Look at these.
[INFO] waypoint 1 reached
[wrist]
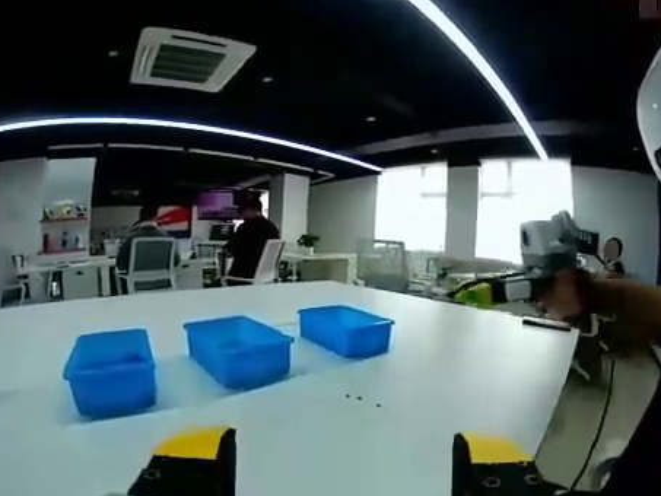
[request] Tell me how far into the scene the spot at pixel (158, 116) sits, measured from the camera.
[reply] 9.5 ft
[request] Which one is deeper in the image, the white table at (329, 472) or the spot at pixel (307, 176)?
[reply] The spot at pixel (307, 176)
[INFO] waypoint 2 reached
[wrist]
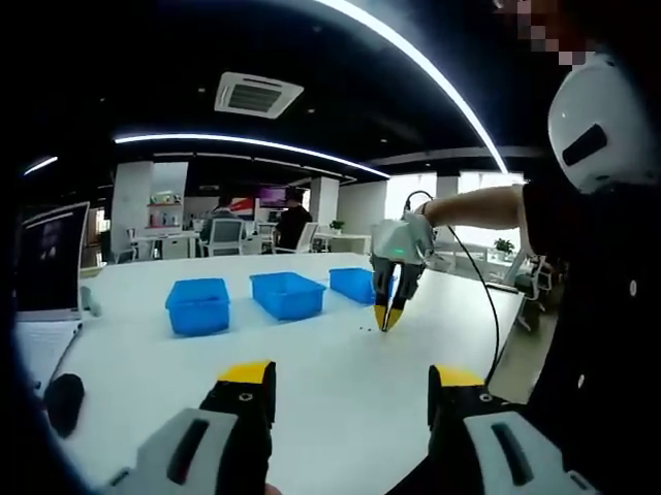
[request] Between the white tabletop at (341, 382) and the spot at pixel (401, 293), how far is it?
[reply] 0.6 ft
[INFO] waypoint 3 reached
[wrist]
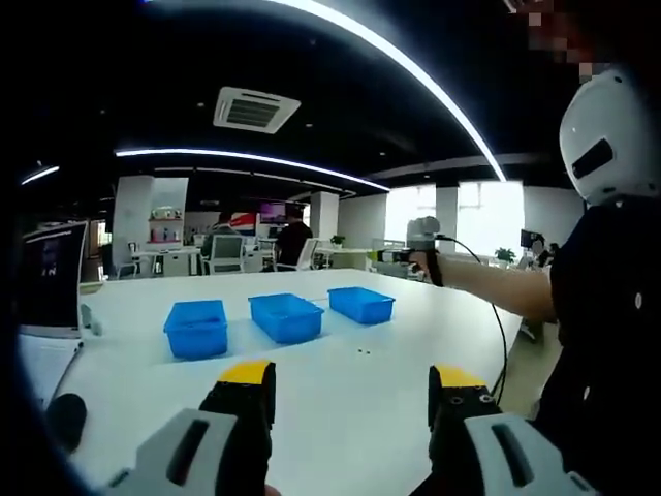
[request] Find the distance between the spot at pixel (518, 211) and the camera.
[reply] 9.6 ft
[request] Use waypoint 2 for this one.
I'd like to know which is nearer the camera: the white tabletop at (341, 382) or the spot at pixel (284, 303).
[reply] The white tabletop at (341, 382)
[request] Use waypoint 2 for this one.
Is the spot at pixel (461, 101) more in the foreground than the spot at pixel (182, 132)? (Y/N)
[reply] Y
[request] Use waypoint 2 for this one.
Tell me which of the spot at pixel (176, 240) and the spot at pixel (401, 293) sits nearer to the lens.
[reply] The spot at pixel (401, 293)
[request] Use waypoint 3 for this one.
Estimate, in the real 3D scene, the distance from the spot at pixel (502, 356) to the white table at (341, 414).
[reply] 1.1 ft
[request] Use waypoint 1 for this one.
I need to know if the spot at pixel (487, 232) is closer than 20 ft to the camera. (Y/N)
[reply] Y
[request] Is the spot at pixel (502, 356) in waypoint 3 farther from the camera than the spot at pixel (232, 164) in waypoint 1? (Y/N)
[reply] N
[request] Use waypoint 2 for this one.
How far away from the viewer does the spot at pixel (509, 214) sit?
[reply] 0.9 ft
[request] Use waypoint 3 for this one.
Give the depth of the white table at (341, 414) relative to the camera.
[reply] 0.7 ft
